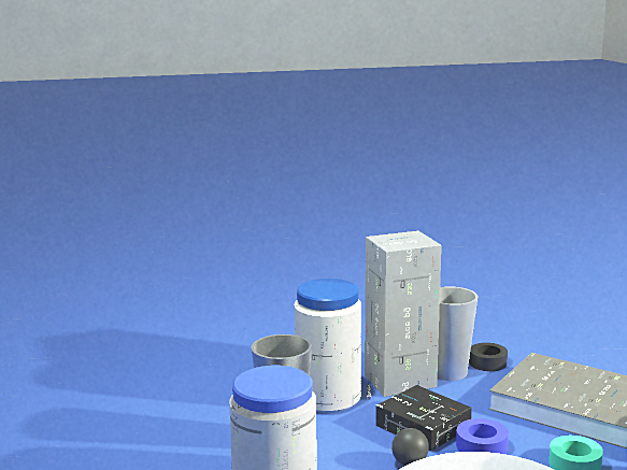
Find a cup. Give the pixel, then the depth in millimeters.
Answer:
(455, 331), 1146 millimeters

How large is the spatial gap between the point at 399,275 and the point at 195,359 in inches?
12.86

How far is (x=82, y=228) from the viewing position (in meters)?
1.845

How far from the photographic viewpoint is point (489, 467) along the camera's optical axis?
0.953 m

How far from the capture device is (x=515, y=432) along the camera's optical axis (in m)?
1.042

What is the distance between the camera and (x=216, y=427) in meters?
1.070

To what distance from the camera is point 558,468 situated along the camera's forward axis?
959 mm

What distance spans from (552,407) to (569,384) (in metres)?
0.067

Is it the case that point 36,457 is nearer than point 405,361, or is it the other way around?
point 36,457

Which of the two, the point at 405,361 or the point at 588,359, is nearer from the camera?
the point at 405,361

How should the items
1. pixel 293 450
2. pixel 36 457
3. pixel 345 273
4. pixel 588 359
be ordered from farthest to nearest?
pixel 345 273, pixel 588 359, pixel 36 457, pixel 293 450

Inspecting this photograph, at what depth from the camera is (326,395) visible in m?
1.084

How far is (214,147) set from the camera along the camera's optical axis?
2592 mm

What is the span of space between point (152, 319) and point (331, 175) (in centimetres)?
96.1

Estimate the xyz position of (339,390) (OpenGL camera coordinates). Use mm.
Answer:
(31, -184, -1085)

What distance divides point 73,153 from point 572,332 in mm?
1631

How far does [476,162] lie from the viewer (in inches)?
94.22

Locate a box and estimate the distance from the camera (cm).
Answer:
[401,311], 110.7 cm

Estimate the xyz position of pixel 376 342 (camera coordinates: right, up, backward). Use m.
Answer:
(0.079, -0.133, -1.136)
